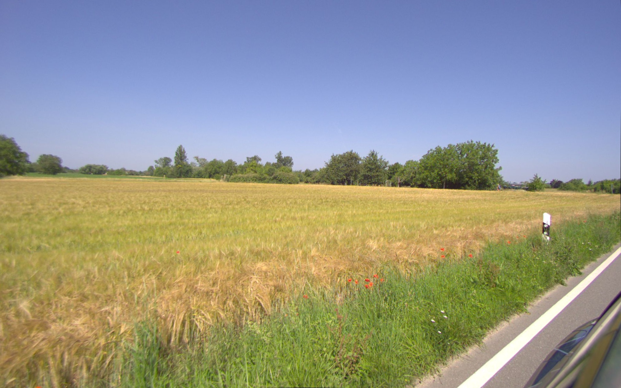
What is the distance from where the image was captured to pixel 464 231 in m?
9.08

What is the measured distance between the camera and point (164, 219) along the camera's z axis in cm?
1147

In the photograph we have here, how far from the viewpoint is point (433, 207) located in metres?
22.0

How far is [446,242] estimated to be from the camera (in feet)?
23.2

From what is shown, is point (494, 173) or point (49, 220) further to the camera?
point (494, 173)

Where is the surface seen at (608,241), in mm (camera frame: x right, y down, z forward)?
(8176, 1323, 8691)

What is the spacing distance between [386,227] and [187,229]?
249 inches

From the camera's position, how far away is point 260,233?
9.68 metres

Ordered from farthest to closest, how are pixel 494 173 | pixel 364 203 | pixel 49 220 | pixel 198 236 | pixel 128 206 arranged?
1. pixel 494 173
2. pixel 364 203
3. pixel 128 206
4. pixel 49 220
5. pixel 198 236

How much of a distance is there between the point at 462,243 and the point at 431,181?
72294mm

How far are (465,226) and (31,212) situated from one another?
48.6ft

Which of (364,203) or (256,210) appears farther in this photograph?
(364,203)

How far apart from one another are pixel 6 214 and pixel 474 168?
7089cm

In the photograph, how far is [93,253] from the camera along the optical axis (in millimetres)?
6415

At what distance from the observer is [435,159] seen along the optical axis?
69.6 meters

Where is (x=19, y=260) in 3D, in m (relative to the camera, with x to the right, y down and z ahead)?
(-4.75, 1.11, 5.32)

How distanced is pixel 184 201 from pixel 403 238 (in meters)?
13.8

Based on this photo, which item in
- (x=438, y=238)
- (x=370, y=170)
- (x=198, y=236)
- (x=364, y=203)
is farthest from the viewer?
(x=370, y=170)

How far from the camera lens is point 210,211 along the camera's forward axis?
14.3m

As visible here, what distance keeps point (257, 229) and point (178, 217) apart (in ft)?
12.4

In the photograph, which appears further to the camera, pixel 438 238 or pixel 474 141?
pixel 474 141

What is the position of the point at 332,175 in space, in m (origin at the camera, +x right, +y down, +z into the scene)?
(6.38, -3.61, 79.34)

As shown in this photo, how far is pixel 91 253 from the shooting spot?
259 inches
